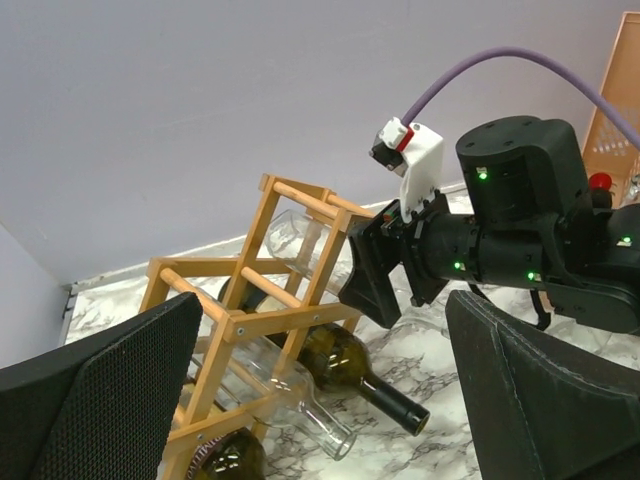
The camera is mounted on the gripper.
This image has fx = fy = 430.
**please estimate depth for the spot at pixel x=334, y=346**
476 millimetres

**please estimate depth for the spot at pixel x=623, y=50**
586 millimetres

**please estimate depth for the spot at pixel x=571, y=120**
755 millimetres

